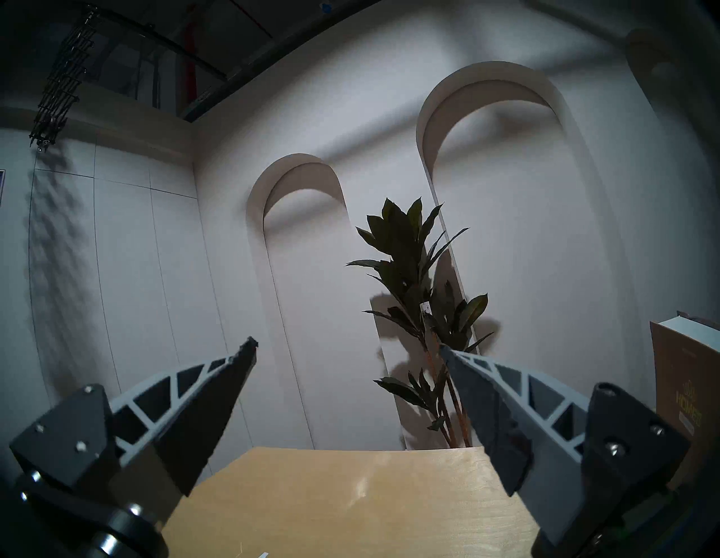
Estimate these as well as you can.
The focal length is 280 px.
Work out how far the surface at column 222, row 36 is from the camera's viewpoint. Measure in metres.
About 2.97 m.
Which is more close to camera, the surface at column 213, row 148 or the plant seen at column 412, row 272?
The plant seen at column 412, row 272.
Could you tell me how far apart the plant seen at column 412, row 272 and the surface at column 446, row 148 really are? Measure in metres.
About 0.86 m.
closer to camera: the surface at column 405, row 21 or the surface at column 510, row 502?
The surface at column 510, row 502.
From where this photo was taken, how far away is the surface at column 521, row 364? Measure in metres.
About 1.41 m.
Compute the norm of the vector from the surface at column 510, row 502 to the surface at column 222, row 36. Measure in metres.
About 4.78 m.
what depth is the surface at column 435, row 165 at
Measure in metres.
About 1.59 m.
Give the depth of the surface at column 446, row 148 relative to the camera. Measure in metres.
About 1.56 m.
